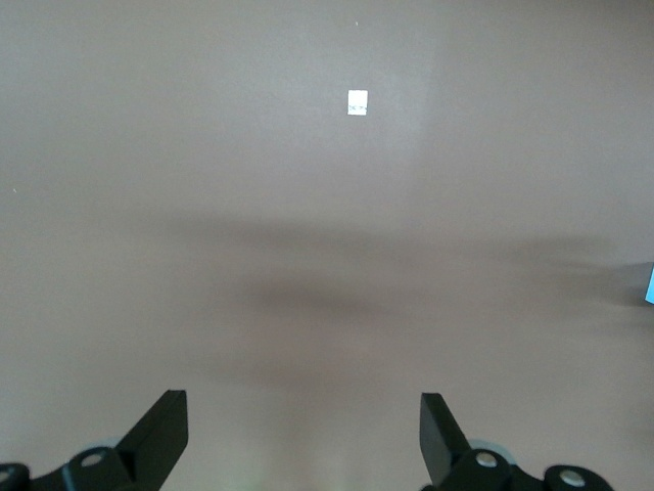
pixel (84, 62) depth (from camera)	0.492 m
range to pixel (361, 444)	0.645 m
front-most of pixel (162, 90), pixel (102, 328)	Pixel (162, 90)
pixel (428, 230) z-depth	0.552 m
